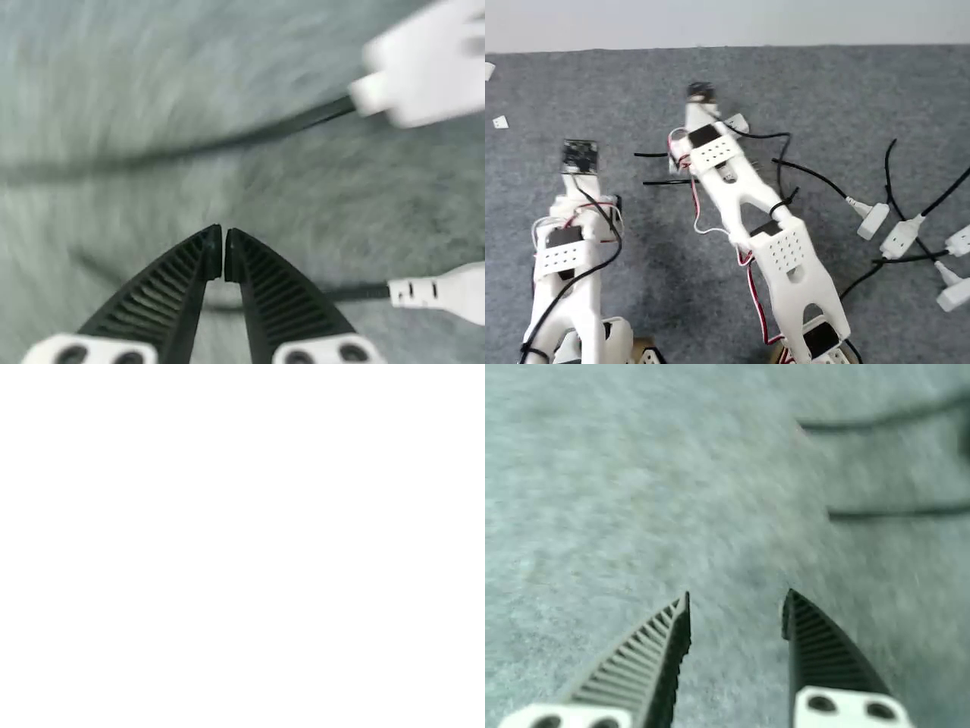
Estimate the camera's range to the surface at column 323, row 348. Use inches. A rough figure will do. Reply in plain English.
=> 3 in or so.
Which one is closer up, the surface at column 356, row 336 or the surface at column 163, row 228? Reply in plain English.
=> It looks like the surface at column 356, row 336 is nearer.
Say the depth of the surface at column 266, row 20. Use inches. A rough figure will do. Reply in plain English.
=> 5 in, roughly.
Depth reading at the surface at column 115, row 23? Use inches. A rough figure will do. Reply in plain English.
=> Its depth is about 5 in.
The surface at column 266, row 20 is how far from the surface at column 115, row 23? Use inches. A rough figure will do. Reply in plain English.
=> About 2 in.
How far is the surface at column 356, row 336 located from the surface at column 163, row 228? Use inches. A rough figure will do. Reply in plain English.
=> About 3 in apart.
